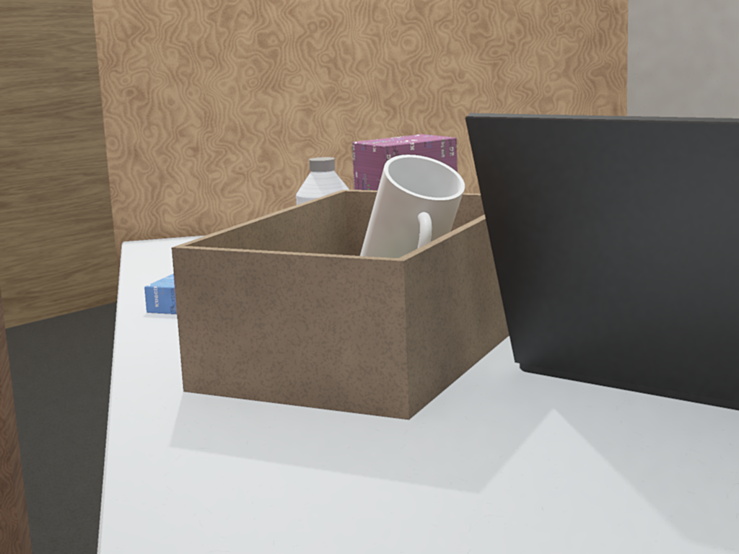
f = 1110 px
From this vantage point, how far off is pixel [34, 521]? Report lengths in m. 2.80 m.
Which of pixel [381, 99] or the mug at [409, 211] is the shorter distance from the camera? The mug at [409, 211].
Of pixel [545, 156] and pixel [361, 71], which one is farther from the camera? Pixel [361, 71].
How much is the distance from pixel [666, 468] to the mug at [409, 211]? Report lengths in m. 0.34 m.
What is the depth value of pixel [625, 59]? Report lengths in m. 1.66 m.
